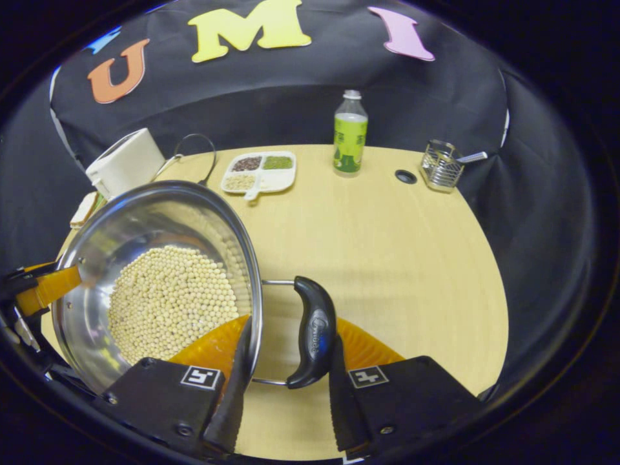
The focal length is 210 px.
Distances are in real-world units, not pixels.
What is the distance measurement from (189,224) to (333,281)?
0.671ft

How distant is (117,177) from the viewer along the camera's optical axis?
0.318 metres

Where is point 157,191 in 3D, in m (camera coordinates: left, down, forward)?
(0.161, -0.052, 0.172)

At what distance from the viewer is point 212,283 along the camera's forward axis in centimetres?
18.3

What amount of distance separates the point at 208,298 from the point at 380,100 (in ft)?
2.295

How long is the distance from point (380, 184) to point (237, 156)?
351mm

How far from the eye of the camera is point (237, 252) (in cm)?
14.9

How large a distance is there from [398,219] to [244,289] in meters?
0.304

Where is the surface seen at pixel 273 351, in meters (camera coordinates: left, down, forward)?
(0.040, 0.165, 0.211)

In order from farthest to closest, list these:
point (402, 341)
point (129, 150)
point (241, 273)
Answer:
point (129, 150), point (402, 341), point (241, 273)

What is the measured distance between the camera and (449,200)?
0.391 meters

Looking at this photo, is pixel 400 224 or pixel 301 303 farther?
pixel 400 224

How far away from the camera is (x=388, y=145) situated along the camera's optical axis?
629 millimetres

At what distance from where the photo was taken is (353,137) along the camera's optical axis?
13.74 inches

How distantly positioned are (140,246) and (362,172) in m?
0.456

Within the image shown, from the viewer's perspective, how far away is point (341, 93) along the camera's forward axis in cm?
48.3

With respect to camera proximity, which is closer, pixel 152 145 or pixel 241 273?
pixel 241 273

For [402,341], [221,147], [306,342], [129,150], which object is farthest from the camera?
[221,147]

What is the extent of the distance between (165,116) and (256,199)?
1.748ft

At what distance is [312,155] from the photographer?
1.645 feet

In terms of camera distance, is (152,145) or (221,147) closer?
(152,145)

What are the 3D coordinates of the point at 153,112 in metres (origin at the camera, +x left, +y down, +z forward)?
(0.511, -0.480, 0.435)

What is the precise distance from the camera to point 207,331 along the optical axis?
151 millimetres
